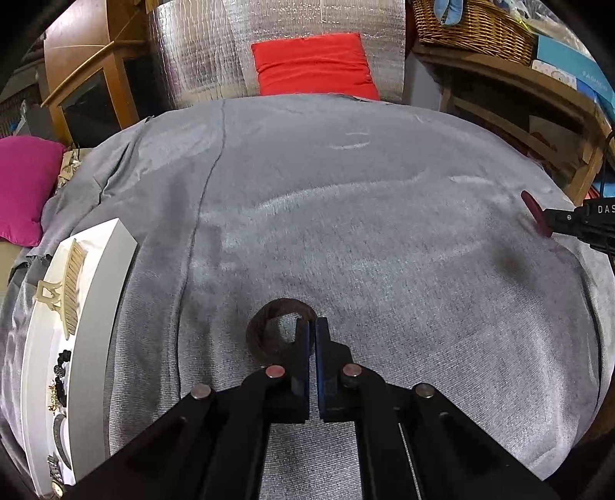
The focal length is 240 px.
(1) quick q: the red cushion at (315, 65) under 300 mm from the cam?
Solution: no
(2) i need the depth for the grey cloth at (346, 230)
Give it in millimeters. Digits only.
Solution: 205
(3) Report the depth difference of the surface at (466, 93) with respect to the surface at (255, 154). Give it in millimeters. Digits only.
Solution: 325
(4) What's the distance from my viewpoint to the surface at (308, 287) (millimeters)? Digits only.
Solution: 170
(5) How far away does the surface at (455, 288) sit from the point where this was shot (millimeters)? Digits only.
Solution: 154
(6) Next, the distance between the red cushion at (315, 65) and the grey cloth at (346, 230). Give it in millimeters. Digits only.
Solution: 738
